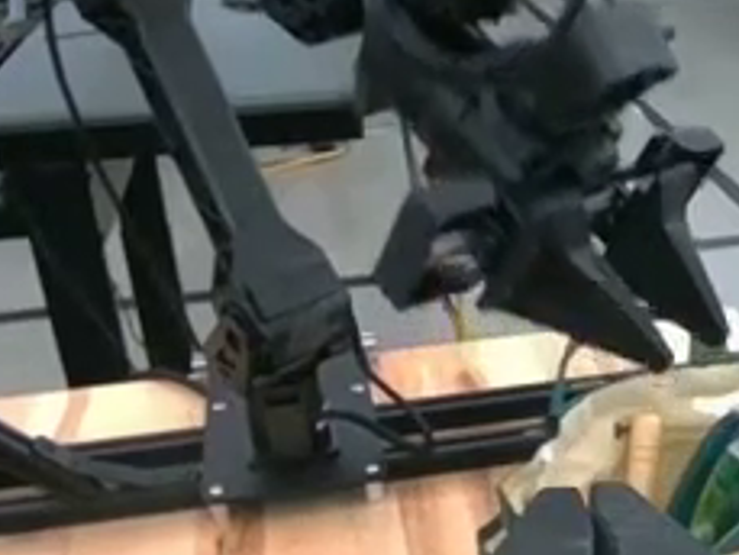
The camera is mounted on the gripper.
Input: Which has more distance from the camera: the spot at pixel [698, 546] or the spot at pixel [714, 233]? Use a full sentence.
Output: Of the spot at pixel [714, 233] and the spot at pixel [698, 546], the more remote from the camera is the spot at pixel [714, 233].
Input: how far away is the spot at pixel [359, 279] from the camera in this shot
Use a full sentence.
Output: From the viewpoint of this photo, the spot at pixel [359, 279] is 305.1 cm away.
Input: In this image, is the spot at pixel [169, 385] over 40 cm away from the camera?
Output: Yes
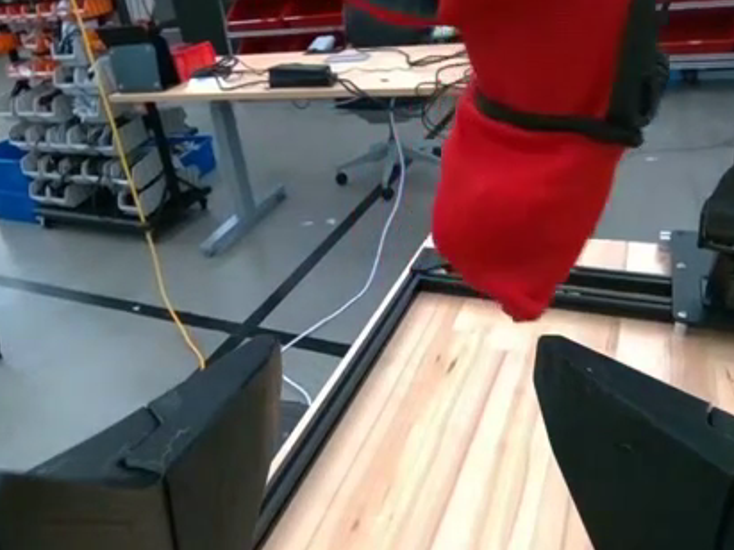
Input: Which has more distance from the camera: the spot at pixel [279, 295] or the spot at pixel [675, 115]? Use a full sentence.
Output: Of the spot at pixel [675, 115] and the spot at pixel [279, 295], the more remote from the camera is the spot at pixel [675, 115].
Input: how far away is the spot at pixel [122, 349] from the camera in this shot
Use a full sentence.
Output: From the viewpoint of this photo, the spot at pixel [122, 349] is 220.6 cm away.
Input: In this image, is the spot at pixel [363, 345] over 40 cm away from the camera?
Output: Yes
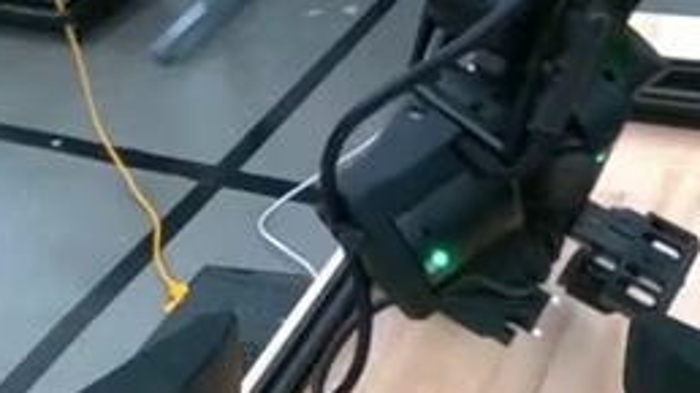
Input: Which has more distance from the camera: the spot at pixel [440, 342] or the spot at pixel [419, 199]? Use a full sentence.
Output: Of the spot at pixel [419, 199] and the spot at pixel [440, 342], the more remote from the camera is the spot at pixel [440, 342].
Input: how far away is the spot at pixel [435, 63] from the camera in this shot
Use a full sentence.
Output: From the viewpoint of this photo, the spot at pixel [435, 63] is 35.7 cm away.
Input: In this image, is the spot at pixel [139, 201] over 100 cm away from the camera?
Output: Yes
